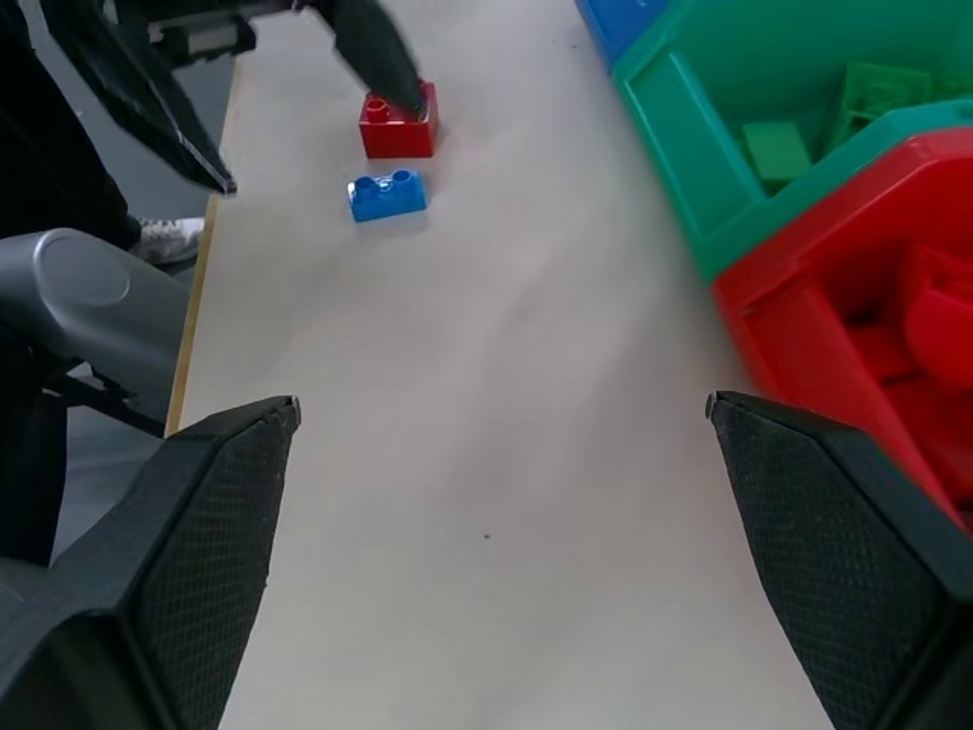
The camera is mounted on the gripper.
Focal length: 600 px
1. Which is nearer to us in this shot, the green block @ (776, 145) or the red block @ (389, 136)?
The green block
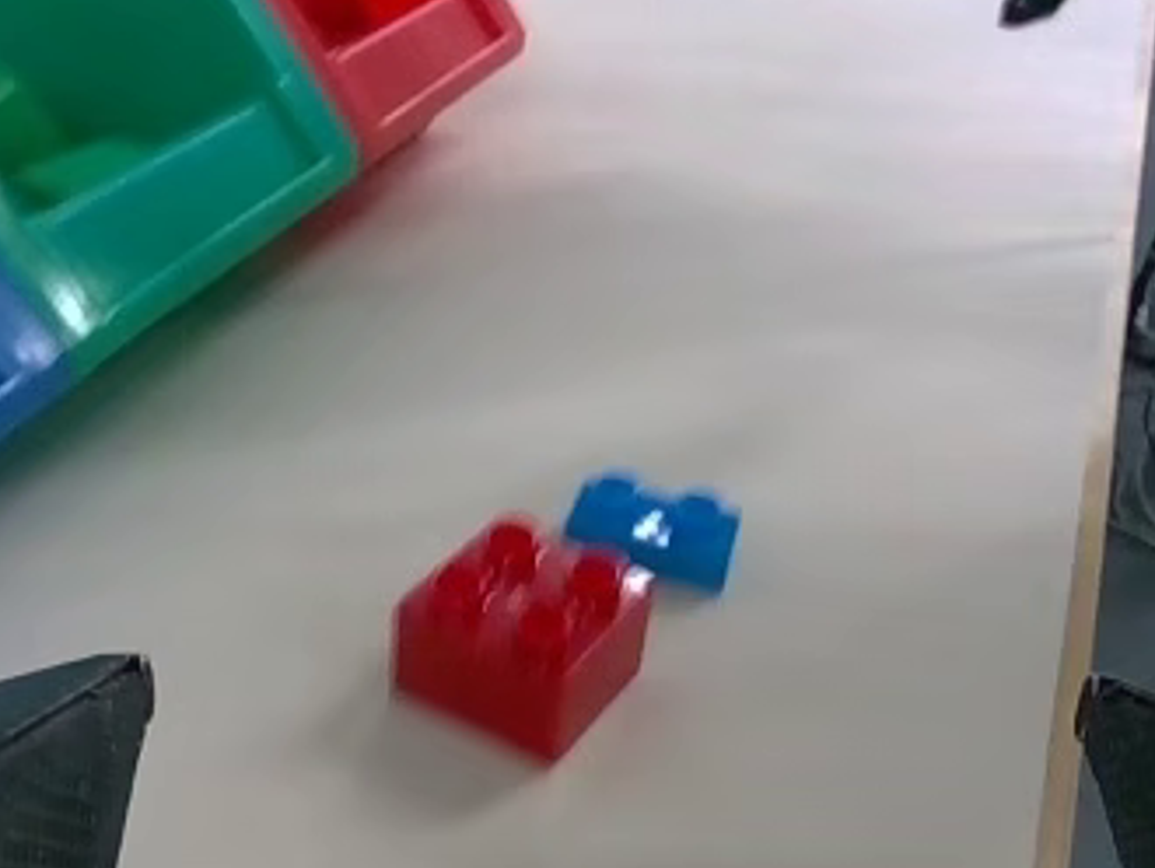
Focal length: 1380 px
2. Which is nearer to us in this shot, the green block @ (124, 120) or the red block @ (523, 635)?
The red block
